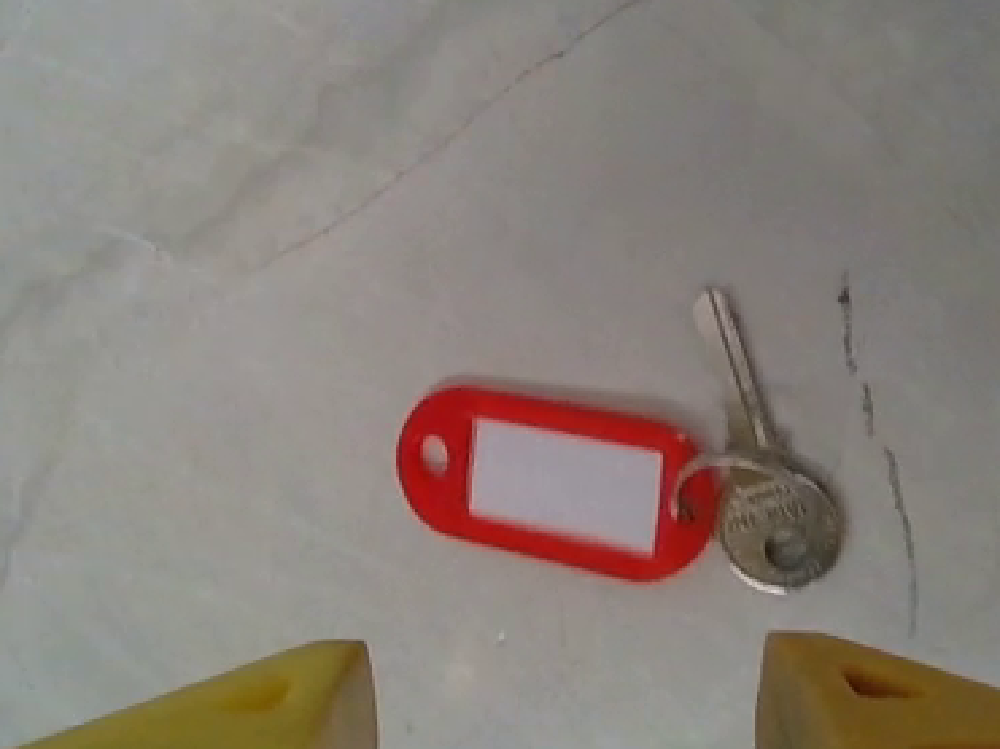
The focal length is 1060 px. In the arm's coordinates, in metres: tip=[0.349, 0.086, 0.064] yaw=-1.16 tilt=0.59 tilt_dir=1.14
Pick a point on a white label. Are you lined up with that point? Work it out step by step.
White label: at (559, 483)
Where the gripper would land: (721, 549)
Gap right in the image ≈ -0.023 m
Gap up in the image ≈ 0.007 m
Image right, in the arm's axes = (cos(yaw), sin(yaw)) = (cos(-1.16), sin(-1.16)) = (0.399, -0.917)
Image up, in the arm's axes = (-sin(yaw), cos(yaw)) = (0.917, 0.399)
Move = gap right × image right + gap up × image up = -0.023 × (0.399, -0.917) + 0.007 × (0.917, 0.399) = (-0.003, 0.024) m
New position = tip + move = (0.349, 0.086) + (-0.003, 0.024) = (0.346, 0.110) m
Distance to move = √((-0.003)² + 0.024²) = 0.024 m
Lined up (within 0.02 m)? 0.024 ≥ 0.02, so no
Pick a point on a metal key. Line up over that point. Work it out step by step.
Metal key: at (769, 505)
Where the gripper would land: (721, 549)
Gap right in the image ≈ 0.006 m
Gap up in the image ≈ 0.006 m
Image right, in the arm's axes = (cos(yaw), sin(yaw)) = (cos(-1.16), sin(-1.16)) = (0.399, -0.917)
Image up, in the arm's axes = (-sin(yaw), cos(yaw)) = (0.917, 0.399)
Move = gap right × image right + gap up × image up = 0.006 × (0.399, -0.917) + 0.006 × (0.917, 0.399) = (0.008, -0.003) m
New position = tip + move = (0.349, 0.086) + (0.008, -0.003) = (0.357, 0.083) m
Distance to move = √(0.008² + (-0.003)²) = 0.009 m
Lined up already (within 0.02 m)? 0.009 < 0.02, so yes
